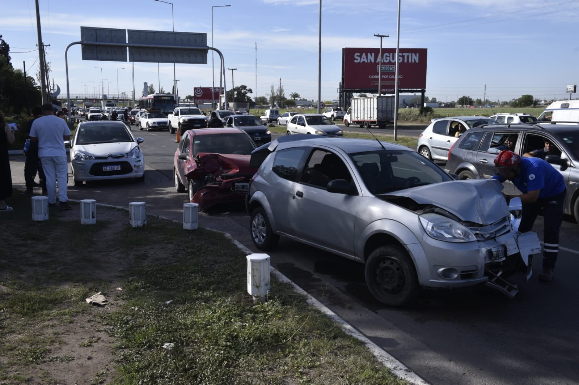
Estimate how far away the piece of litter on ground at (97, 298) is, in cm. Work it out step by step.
Edge pixels: (87, 303), (103, 295)
True size ≈ 17.7 cm
Size in pixels = √((103 - 87)² + (303 - 295)²) = 18 px
Focal length ≈ 520 px
Depth = focal length · true size / size in pixels = 520 · 17.7 / 18 = 511.3 cm
